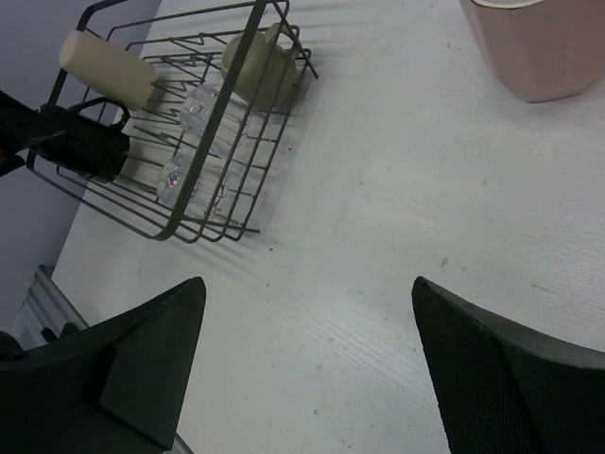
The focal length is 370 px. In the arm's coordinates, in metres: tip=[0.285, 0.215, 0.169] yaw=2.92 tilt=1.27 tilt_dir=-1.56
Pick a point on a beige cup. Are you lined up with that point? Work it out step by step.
Beige cup: pixel (541, 46)
Where the gripper would land if lowered vertically: (433, 312)
Error right in the image ~ 0.096 m
Error up in the image ~ 0.124 m
Image right, in the arm's axes = (cos(yaw), sin(yaw)) = (cos(2.92), sin(2.92)) = (-0.976, 0.220)
Image up, in the arm's axes = (-sin(yaw), cos(yaw)) = (-0.220, -0.976)
Move = error right * image right + error up * image up = 0.096 * (-0.976, 0.220) + 0.124 * (-0.220, -0.976) = (-0.121, -0.100) m
Target = tip + move = (0.285, 0.215) + (-0.121, -0.100) = (0.164, 0.115) m
Distance to move = sqrt((-0.121)**2 + (-0.100)**2) = 0.157 m
Lined up (within 0.02 m)? 0.157 >= 0.02, so no
